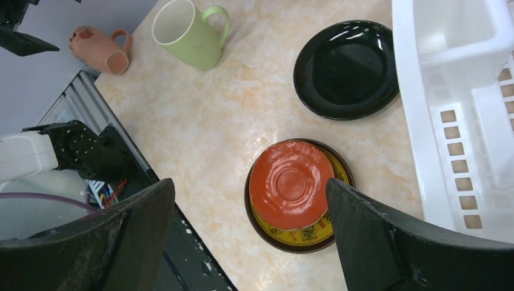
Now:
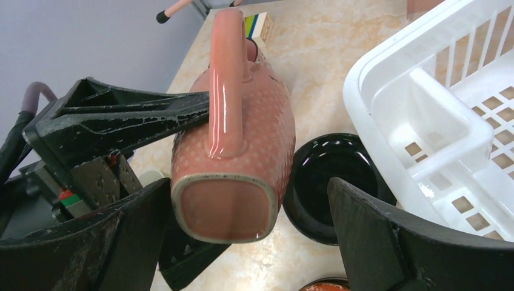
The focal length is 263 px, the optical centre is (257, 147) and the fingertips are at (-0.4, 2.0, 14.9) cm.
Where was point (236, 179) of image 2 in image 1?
out of view
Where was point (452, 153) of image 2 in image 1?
[464, 52]
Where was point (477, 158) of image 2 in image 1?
[485, 73]
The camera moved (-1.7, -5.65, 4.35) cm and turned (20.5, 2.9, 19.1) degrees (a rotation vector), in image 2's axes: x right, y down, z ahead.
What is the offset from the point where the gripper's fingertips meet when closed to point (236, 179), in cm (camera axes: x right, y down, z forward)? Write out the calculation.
Same point in image 1: out of view, so can't triangulate
Estimated depth ≈ 11.3 cm
Right of the camera = (x - centre x) * depth / focal length = (236 - 257) * 11.3 / 263 = -0.9 cm
Down from the camera = (y - centre y) * depth / focal length = (179 - 147) * 11.3 / 263 = 1.4 cm
Offset = (right, down, depth) - fingertips = (-0.9, 1.4, 11.3) - (-0.4, 2.0, 14.9) = (-0.5, -0.6, -3.6) cm
Between the fingers? no
